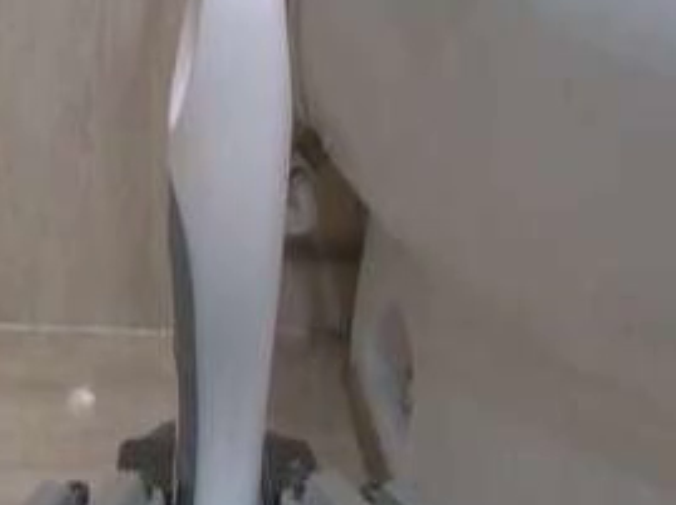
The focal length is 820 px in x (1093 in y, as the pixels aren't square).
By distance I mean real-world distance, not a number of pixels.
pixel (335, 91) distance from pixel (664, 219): 29.7cm.
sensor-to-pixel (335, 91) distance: 61.7cm.
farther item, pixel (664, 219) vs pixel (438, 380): Pixel (438, 380).
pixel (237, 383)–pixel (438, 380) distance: 52.7cm.
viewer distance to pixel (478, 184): 47.1cm.
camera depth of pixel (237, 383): 16.0cm.
